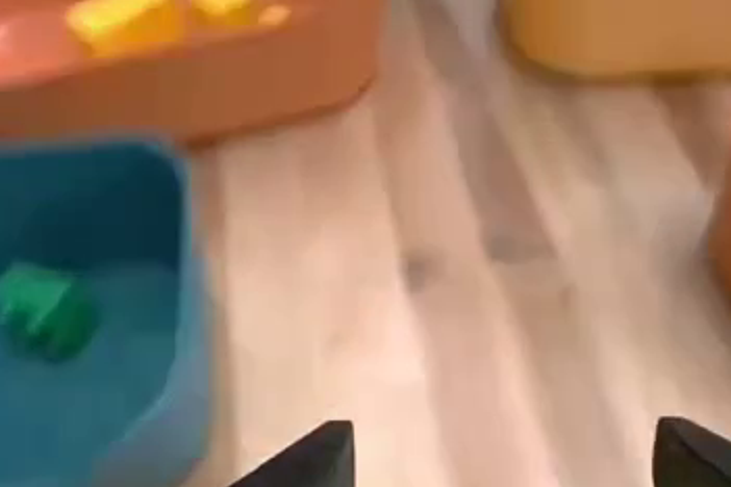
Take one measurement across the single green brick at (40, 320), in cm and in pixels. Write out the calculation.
Real span ~ 4.0 cm
Endpoints: (33, 352), (54, 269)
Span in pixels = sqrt((54 - 33)**2 + (352 - 269)**2) = 86 px
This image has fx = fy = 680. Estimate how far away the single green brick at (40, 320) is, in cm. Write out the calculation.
Depth = focal length * real span / span in pixels = 680 * 4.0 / 86 = 31.6 cm
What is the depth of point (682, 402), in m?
0.313
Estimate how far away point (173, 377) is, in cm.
22.8
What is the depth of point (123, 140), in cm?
28.3
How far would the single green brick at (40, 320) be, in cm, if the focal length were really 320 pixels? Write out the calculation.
Depth = focal length * real span / span in pixels = 320 * 4.0 / 86 = 14.9 cm
